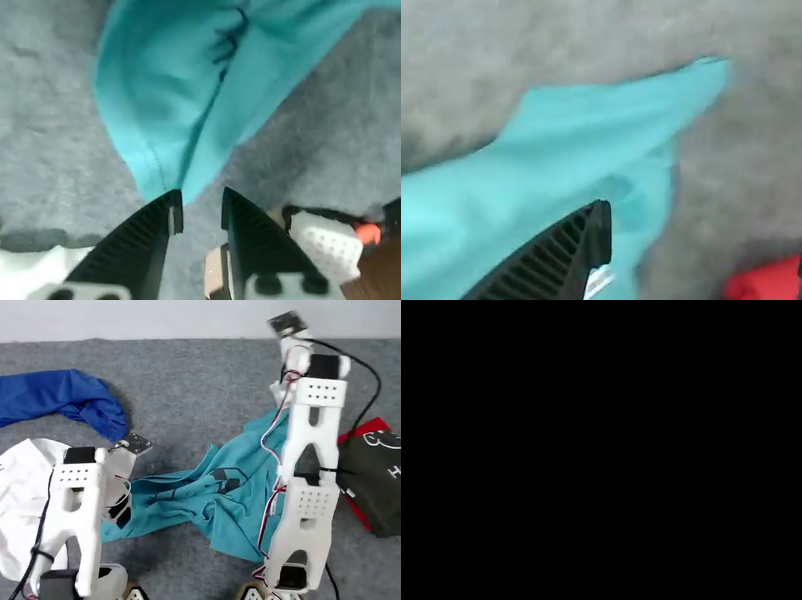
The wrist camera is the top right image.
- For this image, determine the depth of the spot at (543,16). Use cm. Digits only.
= 21.6
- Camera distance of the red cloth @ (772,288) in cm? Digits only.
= 20.8
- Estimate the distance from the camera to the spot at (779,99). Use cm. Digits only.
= 22.8
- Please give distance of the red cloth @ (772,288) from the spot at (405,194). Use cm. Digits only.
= 18.4
